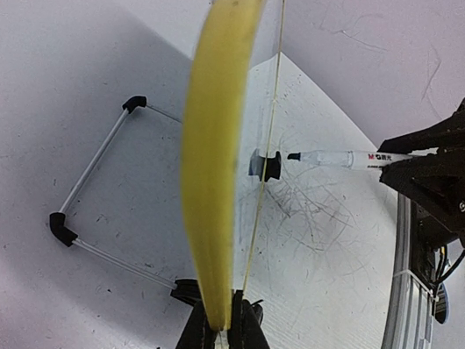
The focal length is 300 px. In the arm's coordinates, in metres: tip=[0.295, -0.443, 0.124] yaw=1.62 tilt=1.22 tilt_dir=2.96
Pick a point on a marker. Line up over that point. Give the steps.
Marker: pixel (354, 160)
Spot straight below the gripper: (133, 334)
Offset right in the picture: about 0.063 m
Offset up in the picture: about 0.075 m
Picture right, in the arm's axes = (cos(yaw), sin(yaw)) = (cos(1.62), sin(1.62)) = (-0.049, 0.999)
Picture up, in the arm's axes = (-sin(yaw), cos(yaw)) = (-0.999, -0.049)
Move = offset right * picture right + offset up * picture up = 0.063 * (-0.049, 0.999) + 0.075 * (-0.999, -0.049) = (-0.078, 0.059) m
New position = tip + move = (0.295, -0.443) + (-0.078, 0.059) = (0.217, -0.384) m
Length of the move = sqrt((-0.078)^2 + 0.059^2) = 0.098 m
Lined up to begin with (within 0.02 m)? 0.098 >= 0.02, so no
